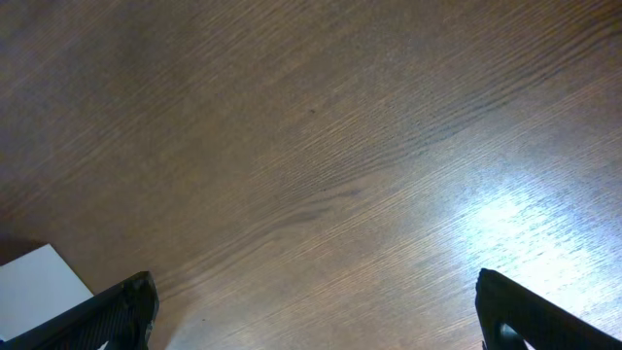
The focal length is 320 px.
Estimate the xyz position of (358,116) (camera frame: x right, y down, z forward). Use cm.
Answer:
(4.8, -5.5, 30.2)

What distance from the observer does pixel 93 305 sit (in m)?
0.07

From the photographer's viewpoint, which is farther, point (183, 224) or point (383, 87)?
point (183, 224)

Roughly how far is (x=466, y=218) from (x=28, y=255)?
0.47 meters

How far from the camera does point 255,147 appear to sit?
12.40 inches

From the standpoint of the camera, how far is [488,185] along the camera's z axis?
0.31 metres

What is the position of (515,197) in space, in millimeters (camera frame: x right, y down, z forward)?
(203, 24, 306)

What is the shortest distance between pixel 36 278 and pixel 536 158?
538mm

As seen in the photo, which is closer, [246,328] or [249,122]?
[249,122]

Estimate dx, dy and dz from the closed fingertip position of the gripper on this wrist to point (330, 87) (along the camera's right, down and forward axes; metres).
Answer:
(0.022, -0.116, 0.203)

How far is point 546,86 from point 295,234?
0.902 feet

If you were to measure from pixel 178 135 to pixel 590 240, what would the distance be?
0.42 meters

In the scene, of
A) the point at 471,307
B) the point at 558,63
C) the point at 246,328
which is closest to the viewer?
the point at 558,63

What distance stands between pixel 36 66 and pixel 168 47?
0.463ft

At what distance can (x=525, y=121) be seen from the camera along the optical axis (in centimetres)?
29.1

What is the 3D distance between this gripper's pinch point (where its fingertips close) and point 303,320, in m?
0.29

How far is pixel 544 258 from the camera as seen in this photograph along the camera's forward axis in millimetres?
316

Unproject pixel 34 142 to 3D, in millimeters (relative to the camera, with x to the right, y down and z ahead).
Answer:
(-291, -33, 331)

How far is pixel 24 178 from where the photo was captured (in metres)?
0.34

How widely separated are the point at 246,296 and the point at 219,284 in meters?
0.03

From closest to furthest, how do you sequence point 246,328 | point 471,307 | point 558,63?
point 558,63
point 471,307
point 246,328

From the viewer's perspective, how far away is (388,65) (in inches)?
11.41

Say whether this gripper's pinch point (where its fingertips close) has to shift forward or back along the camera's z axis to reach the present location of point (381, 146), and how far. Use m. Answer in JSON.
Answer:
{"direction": "forward", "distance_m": 0.211}

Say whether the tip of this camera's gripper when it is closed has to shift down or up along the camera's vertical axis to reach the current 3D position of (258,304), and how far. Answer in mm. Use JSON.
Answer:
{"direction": "down", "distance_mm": 112}

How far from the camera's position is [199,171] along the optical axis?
12.78 inches

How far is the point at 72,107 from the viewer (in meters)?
0.32
